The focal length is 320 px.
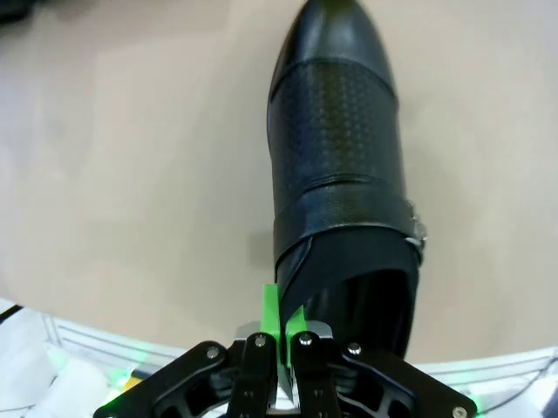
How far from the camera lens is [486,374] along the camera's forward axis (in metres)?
0.400

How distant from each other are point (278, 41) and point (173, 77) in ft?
0.280

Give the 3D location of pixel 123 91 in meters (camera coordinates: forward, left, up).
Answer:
(0.227, 0.130, 0.104)

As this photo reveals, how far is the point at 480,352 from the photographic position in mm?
246

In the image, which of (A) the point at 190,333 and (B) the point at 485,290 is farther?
(A) the point at 190,333

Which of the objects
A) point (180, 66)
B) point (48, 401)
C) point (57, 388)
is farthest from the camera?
point (57, 388)

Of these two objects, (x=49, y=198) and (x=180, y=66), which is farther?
(x=49, y=198)

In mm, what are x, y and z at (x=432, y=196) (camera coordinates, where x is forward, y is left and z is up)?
(218, -115, 14)

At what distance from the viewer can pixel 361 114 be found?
0.140m

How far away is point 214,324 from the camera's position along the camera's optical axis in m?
0.270

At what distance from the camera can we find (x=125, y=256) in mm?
266

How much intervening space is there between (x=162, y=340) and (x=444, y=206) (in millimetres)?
284

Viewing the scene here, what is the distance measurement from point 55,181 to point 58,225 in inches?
1.78

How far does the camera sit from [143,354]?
47.5 cm

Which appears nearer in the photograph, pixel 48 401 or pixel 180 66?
pixel 180 66

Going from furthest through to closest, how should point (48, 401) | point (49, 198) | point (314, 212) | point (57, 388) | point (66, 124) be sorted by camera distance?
point (57, 388), point (48, 401), point (49, 198), point (66, 124), point (314, 212)

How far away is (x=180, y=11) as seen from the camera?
206 millimetres

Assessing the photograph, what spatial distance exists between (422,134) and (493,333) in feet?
0.661

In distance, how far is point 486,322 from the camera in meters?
0.237

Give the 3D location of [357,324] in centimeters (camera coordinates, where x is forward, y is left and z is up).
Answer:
(15.2, -4.0, -5.5)

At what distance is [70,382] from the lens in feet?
1.425

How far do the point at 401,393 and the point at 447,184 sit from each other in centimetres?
17.9

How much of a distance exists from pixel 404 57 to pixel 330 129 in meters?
0.116
